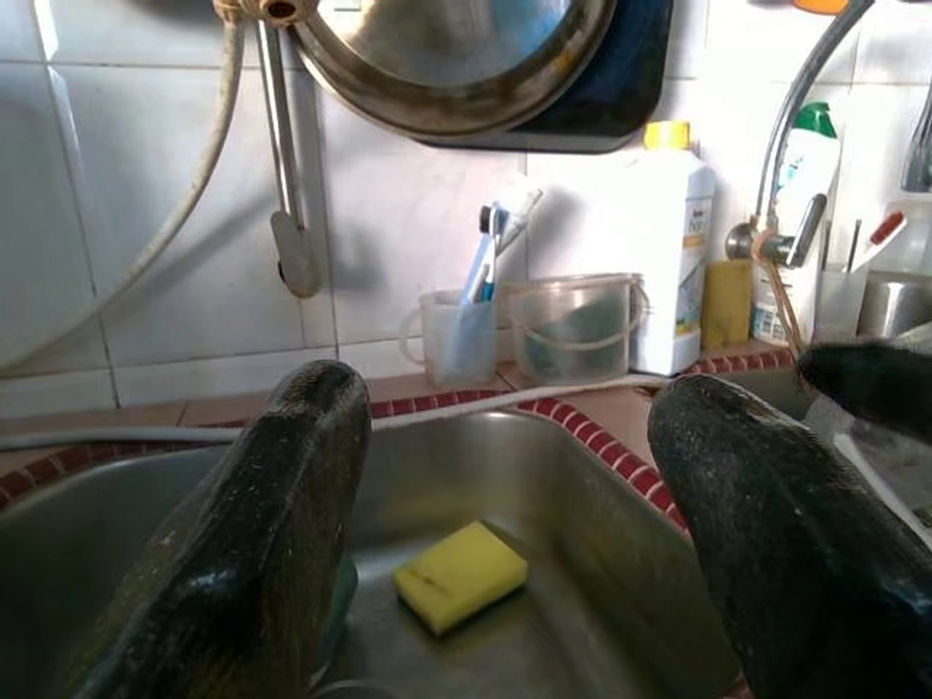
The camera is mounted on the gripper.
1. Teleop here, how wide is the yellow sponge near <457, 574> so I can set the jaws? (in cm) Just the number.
9.5
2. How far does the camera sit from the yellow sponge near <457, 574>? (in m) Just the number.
0.468
